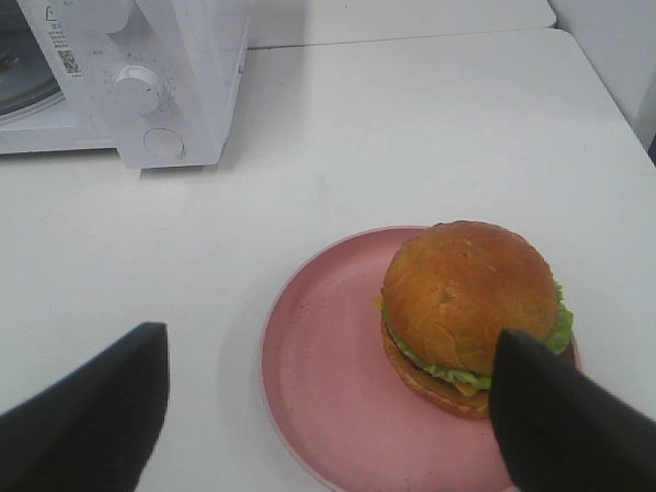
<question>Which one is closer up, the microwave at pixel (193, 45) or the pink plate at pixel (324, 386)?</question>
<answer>pink plate</answer>
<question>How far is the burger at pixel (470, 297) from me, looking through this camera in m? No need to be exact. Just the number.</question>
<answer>0.31</answer>
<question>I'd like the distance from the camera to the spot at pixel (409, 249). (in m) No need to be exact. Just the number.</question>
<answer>0.35</answer>
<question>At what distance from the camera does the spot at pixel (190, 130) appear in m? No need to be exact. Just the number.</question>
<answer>0.50</answer>
